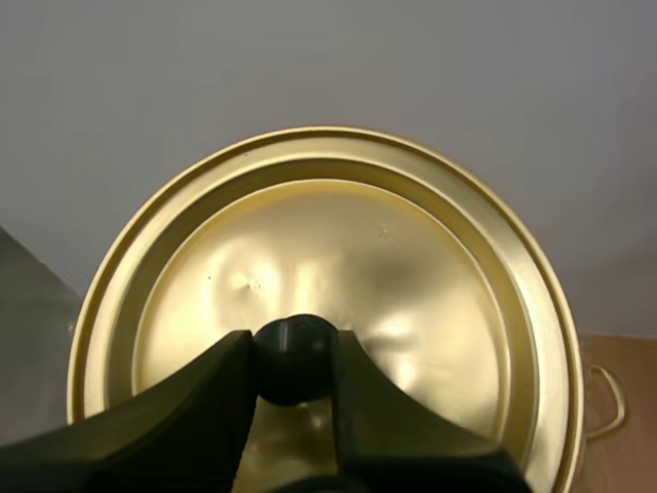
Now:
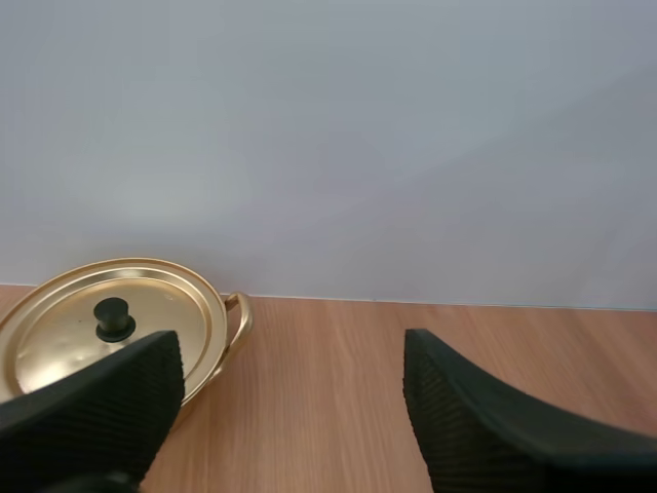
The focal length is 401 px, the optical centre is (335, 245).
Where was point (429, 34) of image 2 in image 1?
out of view
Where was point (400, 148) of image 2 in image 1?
out of view
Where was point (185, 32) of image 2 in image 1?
[478, 80]
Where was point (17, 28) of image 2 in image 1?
[282, 97]
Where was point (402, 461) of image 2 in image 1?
out of view
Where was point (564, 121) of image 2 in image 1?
out of view
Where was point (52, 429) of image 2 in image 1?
on the gripper
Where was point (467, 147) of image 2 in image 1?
out of view
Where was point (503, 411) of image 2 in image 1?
on the gripper
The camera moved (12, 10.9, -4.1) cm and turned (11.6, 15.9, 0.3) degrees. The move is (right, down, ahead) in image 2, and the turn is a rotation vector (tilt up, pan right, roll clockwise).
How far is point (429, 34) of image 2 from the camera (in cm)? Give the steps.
Same point in image 1: out of view, so can't triangulate
Depth ≈ 29.9 cm
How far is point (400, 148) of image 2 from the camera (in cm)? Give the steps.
Same point in image 1: out of view, so can't triangulate
Depth ≈ 36.0 cm
